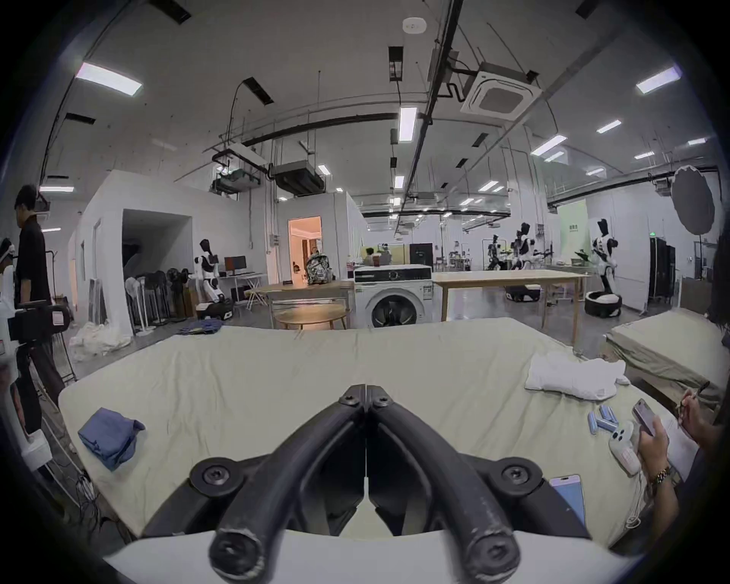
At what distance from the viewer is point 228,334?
3.441 ft

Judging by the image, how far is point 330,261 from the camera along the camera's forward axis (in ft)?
21.58

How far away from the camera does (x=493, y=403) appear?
435mm

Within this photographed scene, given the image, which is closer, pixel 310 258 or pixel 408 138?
pixel 310 258

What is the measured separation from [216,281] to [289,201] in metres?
4.07

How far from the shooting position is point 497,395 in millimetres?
461

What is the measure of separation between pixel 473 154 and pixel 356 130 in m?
4.85

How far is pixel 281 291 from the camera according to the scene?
1763 millimetres

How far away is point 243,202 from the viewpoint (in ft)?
19.00

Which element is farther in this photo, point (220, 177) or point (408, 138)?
point (220, 177)

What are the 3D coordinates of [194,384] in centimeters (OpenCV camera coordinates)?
(-57.8, 31.1, 54.0)

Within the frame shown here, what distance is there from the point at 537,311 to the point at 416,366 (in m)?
3.50

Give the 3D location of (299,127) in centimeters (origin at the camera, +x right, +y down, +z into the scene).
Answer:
(-131.0, -328.8, 338.0)

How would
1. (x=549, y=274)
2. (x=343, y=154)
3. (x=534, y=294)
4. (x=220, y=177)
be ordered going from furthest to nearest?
(x=343, y=154), (x=220, y=177), (x=534, y=294), (x=549, y=274)

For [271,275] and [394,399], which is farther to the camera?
[271,275]

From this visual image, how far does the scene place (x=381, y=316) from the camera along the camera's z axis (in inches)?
67.39

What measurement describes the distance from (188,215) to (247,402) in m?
5.48

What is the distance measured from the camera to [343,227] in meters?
6.48

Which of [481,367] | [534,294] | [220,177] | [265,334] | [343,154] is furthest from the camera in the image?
[343,154]

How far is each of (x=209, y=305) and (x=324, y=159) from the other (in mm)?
7223

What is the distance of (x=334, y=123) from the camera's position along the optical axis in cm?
339.8

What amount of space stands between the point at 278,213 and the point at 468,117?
22.484 ft

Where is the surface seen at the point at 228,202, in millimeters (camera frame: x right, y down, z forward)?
(-4001, -2646, 5188)
